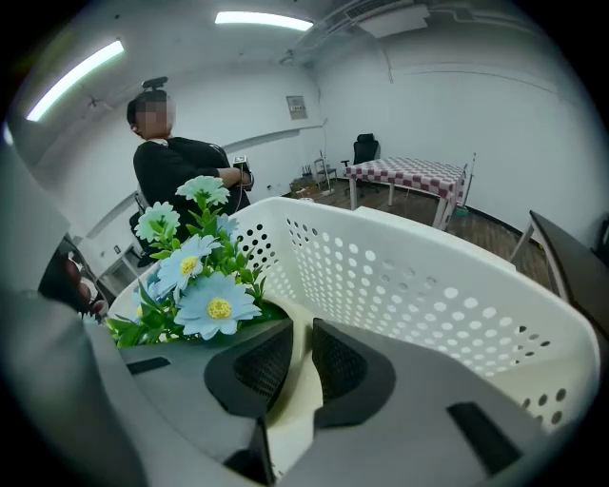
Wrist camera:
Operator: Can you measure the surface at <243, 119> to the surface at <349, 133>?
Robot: I'd say 2163 mm.
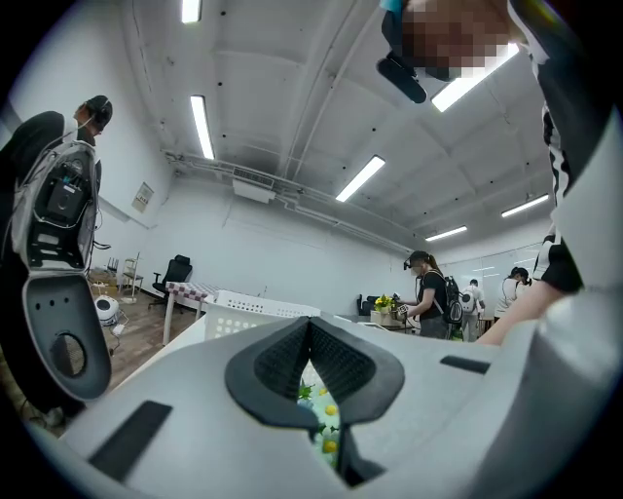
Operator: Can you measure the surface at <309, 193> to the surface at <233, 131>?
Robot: I'd say 2094 mm.
